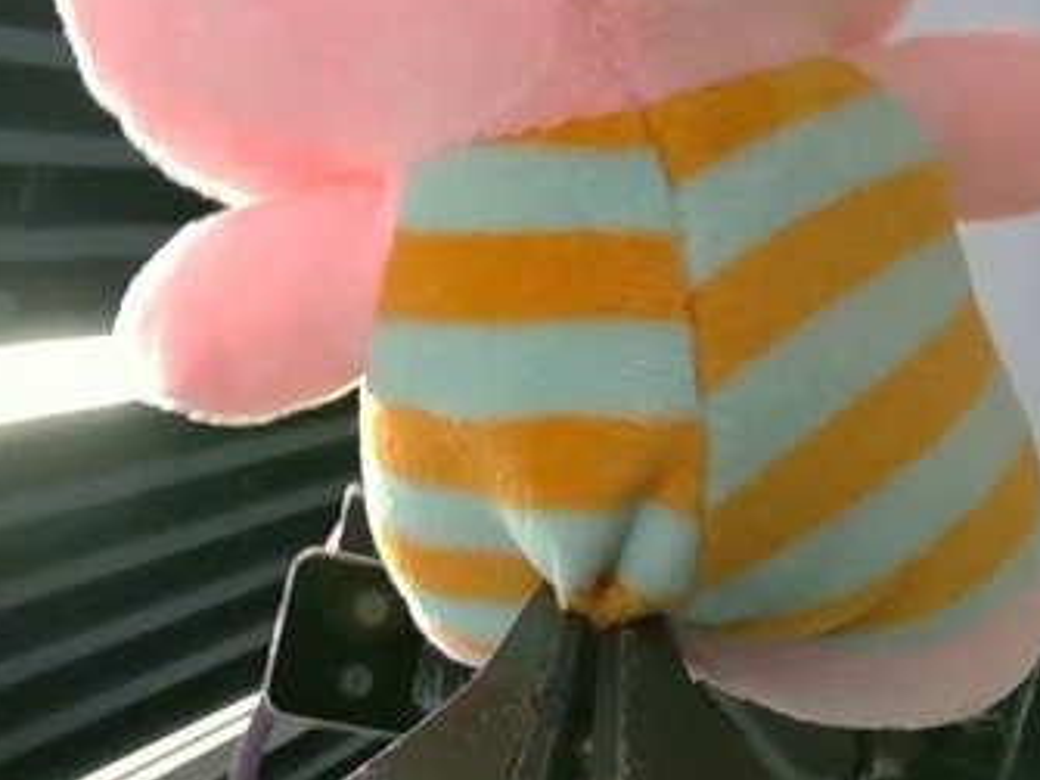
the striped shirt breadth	7.5 cm
